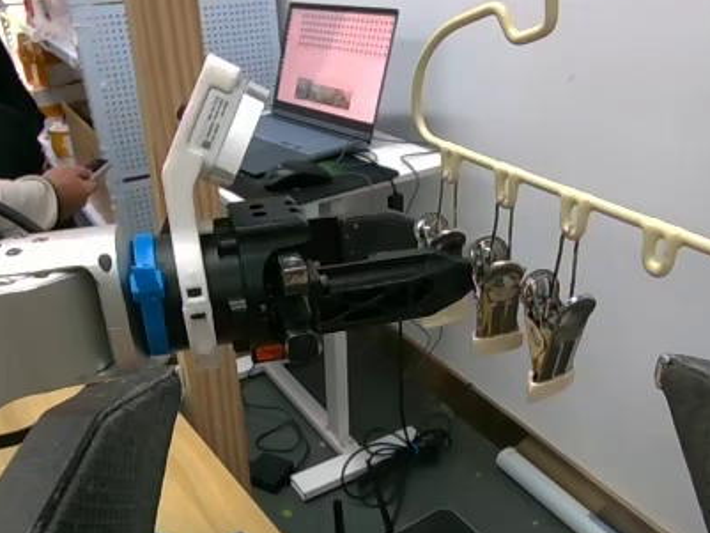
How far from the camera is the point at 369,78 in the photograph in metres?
1.316

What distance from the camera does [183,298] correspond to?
0.835 feet

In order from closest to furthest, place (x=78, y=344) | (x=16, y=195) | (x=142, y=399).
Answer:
1. (x=142, y=399)
2. (x=78, y=344)
3. (x=16, y=195)

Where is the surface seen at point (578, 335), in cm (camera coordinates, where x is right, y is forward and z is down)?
(7.7, 23.5, 2.4)

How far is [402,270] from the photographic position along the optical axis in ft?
0.887

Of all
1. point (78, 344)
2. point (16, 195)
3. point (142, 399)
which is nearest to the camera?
point (142, 399)

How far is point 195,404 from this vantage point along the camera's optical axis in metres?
0.565

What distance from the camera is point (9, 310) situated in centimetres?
24.0

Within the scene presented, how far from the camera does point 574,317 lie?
0.230 meters

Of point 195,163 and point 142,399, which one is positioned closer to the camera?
point 142,399

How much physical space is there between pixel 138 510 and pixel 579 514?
53.45 inches

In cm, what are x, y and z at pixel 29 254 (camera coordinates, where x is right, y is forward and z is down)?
(-12.2, 26.0, -0.4)

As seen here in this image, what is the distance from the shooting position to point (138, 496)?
0.084 metres

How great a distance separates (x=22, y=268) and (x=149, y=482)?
0.623ft

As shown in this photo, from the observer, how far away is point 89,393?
83mm

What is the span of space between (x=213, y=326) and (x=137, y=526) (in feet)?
0.589

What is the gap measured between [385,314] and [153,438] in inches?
7.30

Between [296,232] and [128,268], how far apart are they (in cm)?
6.5

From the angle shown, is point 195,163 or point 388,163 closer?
point 195,163

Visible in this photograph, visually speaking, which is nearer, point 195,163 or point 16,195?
point 195,163

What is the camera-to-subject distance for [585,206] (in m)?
0.263

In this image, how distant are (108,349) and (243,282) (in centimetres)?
5.9

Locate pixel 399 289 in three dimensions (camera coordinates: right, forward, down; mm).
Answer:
(17, 267, 9)
